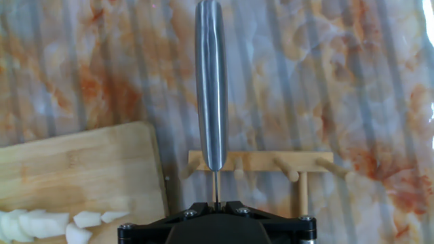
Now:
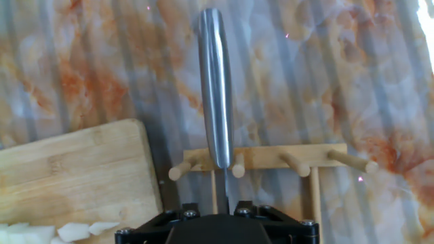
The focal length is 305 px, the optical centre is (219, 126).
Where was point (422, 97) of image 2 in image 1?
[401, 115]
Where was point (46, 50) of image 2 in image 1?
[69, 56]
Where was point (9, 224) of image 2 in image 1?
[28, 210]
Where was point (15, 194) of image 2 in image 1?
[35, 184]
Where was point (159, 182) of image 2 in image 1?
[165, 178]
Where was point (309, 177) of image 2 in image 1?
[298, 181]
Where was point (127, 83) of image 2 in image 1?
[141, 89]
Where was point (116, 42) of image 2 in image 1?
[132, 52]
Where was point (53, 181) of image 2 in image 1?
[70, 173]
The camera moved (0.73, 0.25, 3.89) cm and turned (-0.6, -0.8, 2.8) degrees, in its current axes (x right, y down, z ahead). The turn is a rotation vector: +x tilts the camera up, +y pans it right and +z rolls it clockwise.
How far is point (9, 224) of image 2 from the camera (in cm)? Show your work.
Same point in image 1: (28, 210)
Lens distortion: small
With the camera's turn undone = (28, 210) rotated by (0.6, 0.8, -2.8) degrees = (39, 215)
Shift in x = 39 − 9 = 30 px
Pixels from centre = 39 − 219 = -180 px
Depth = (focal length × move right − pixels from centre × move ahead) ÷ shift = (305 × 0.73 − (-180) × 3.89) ÷ 30 = (222.65 − (-700.2)) ÷ 30 = 922.85 ÷ 30 = 30.8 cm
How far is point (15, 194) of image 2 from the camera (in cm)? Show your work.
Same point in image 1: (35, 184)
Lens distortion: small
With the camera's turn undone = (35, 184) rotated by (0.6, 0.8, -2.8) degrees = (44, 189)
Shift in x = 44 − 15 = 29 px
Pixels from centre = 44 − 219 = -175 px
Depth = (focal length × move right − pixels from centre × move ahead) ÷ shift = (305 × 0.73 − (-175) × 3.89) ÷ 29 = (222.65 − (-680.75)) ÷ 29 = 903.4 ÷ 29 = 31.2 cm
